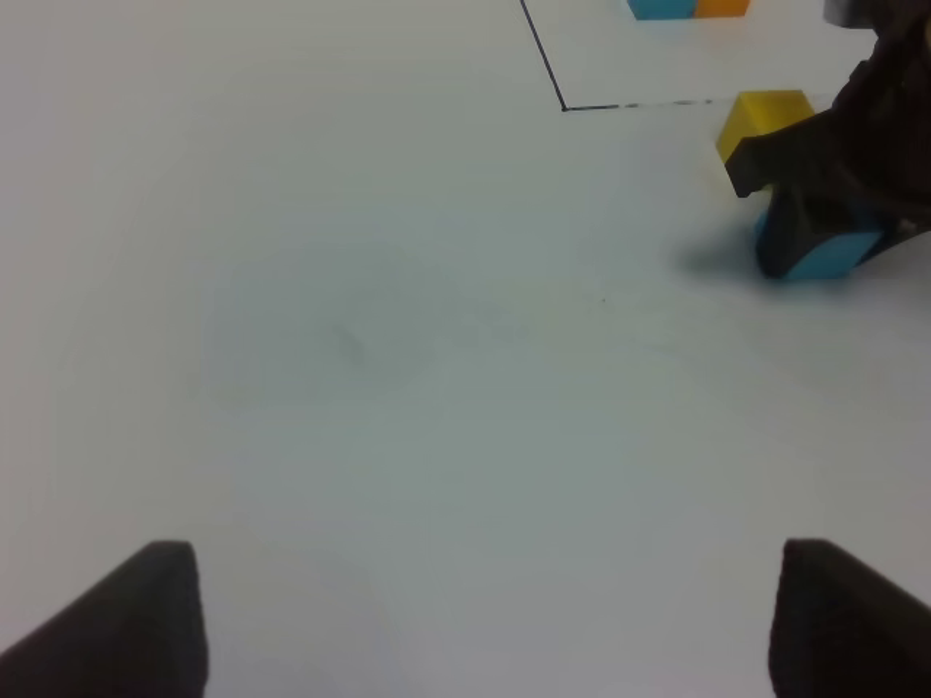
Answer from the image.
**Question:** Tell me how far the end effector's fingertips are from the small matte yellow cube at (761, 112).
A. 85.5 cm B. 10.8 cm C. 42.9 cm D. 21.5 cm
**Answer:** C. 42.9 cm

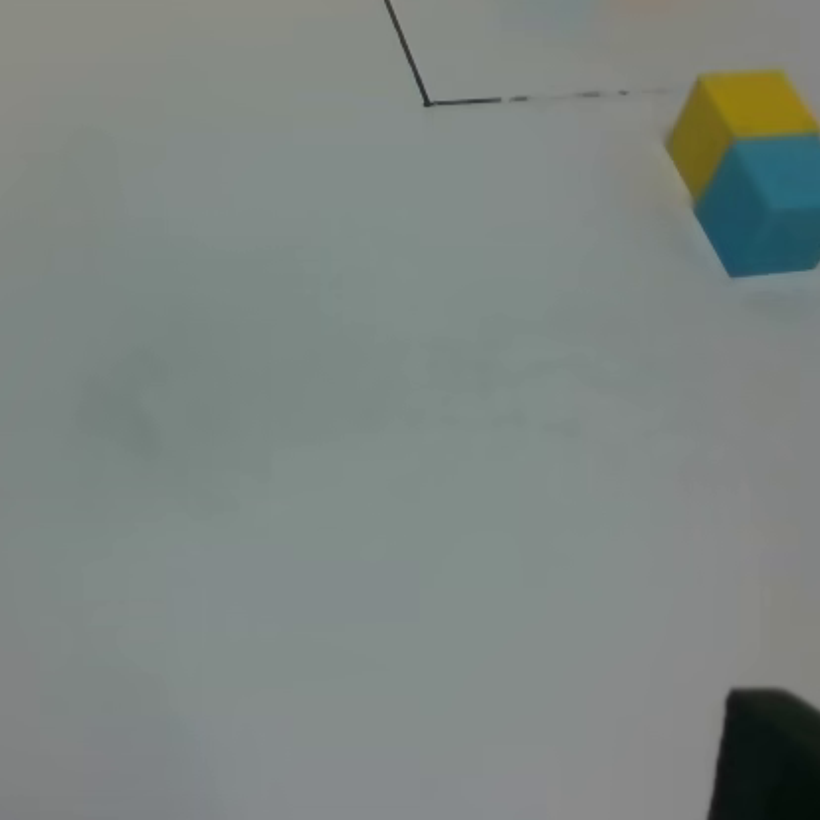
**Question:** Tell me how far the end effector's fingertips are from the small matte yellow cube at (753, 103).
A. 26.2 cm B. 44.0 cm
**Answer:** B. 44.0 cm

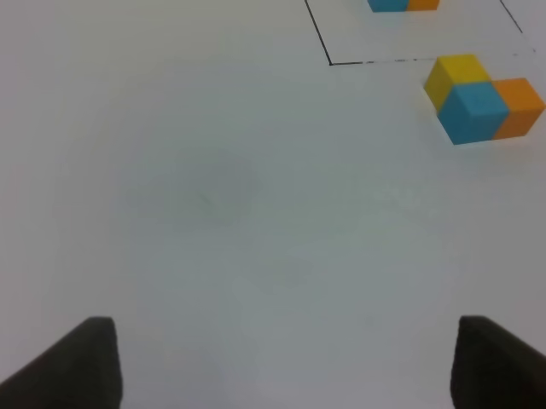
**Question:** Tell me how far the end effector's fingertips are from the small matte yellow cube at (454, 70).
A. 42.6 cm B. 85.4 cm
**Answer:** A. 42.6 cm

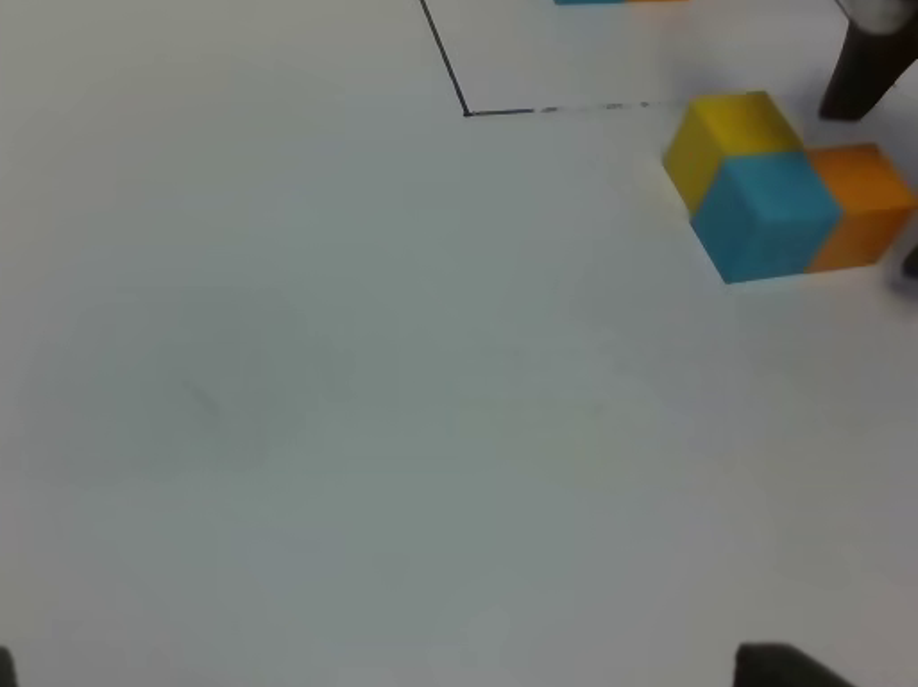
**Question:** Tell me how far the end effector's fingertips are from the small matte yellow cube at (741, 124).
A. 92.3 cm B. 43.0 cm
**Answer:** B. 43.0 cm

